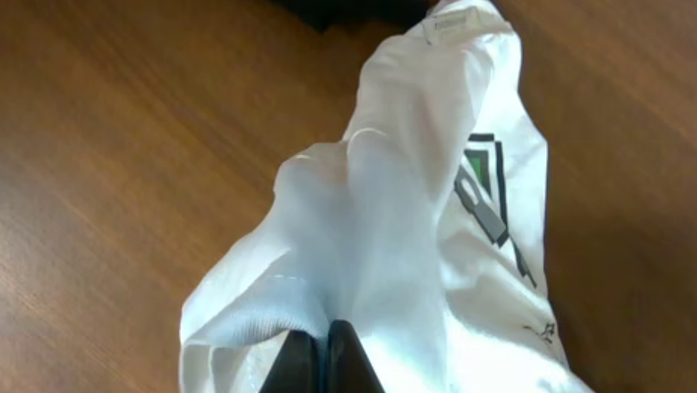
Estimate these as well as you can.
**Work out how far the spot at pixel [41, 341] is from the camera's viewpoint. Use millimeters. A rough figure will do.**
370 mm

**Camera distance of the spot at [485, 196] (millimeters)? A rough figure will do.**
370 mm

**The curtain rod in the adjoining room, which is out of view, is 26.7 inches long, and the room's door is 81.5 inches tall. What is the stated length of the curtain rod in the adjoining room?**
The stated length of the curtain rod is 26.7 inches.

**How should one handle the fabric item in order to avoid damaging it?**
It should be gripped gently by an edge and lifted slowly so that it is neither stretched nor snagged.

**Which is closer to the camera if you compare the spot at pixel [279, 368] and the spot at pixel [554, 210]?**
the spot at pixel [279, 368]

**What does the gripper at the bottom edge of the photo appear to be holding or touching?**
The gripper's dark tips appear to be touching the white fabric.

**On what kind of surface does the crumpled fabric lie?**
The crumpled fabric lies on a brown surface with a wood-grain appearance.

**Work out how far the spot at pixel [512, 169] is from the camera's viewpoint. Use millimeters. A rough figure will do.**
382 mm

